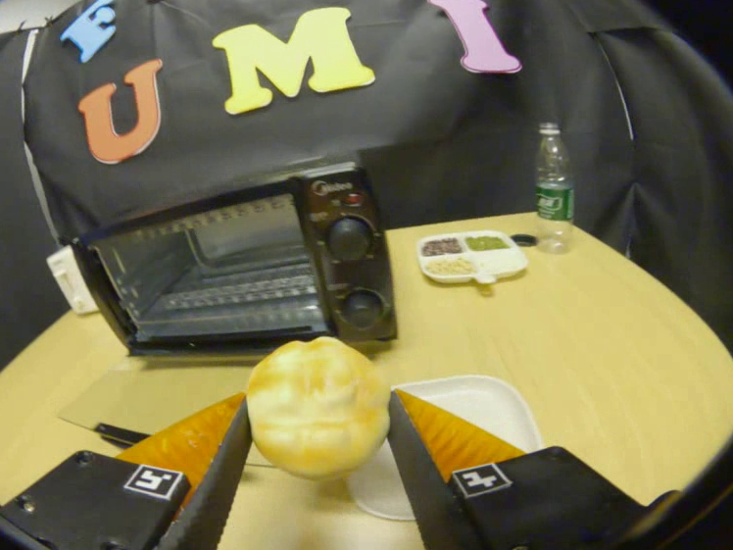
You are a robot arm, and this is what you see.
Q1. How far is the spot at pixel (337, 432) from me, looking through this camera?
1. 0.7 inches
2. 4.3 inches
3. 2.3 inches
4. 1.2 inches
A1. 2

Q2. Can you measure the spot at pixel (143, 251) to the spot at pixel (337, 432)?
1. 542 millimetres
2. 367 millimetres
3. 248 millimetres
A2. 2

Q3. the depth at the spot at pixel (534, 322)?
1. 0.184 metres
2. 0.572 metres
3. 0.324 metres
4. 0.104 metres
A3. 3

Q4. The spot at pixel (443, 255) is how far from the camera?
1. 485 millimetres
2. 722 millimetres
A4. 1

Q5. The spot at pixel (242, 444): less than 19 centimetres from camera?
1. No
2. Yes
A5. 2

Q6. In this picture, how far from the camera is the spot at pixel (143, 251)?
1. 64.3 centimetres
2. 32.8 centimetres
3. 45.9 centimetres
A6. 2

